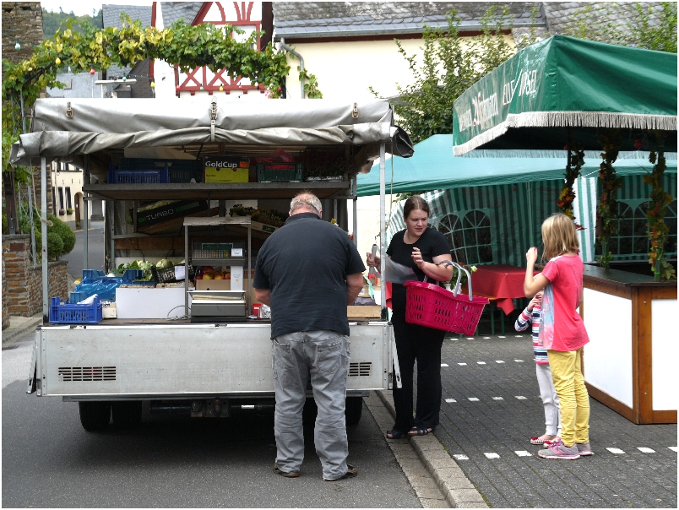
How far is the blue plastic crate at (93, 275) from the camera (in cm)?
803.9
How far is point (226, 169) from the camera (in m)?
7.113
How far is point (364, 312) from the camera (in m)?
6.195
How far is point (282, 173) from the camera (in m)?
7.195
